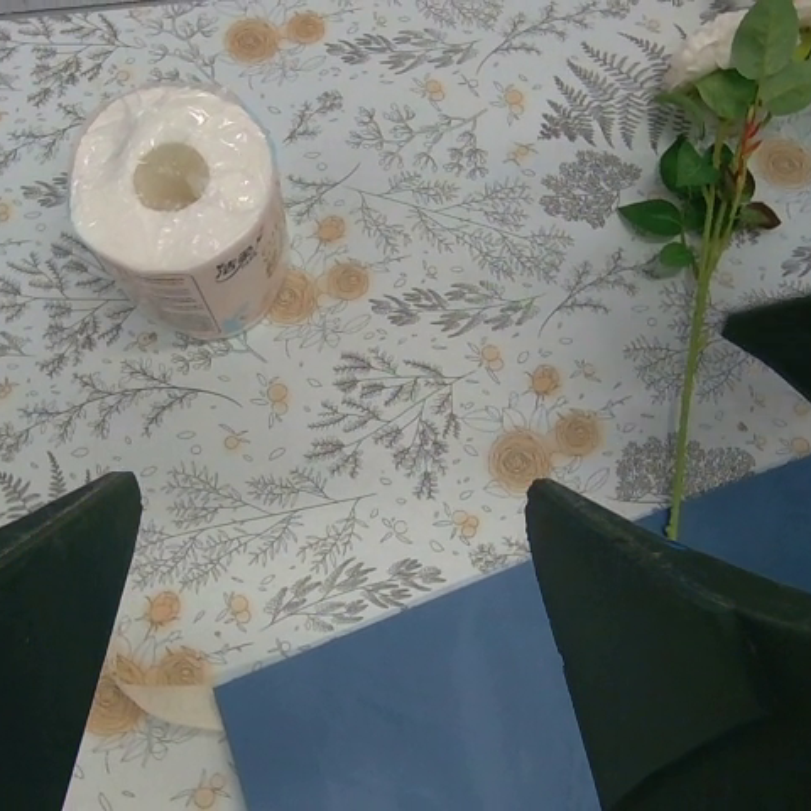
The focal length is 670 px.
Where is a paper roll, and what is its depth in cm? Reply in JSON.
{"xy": [174, 181], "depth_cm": 34.4}
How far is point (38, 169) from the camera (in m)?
0.457
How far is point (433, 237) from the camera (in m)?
0.445
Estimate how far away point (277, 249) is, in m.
0.383
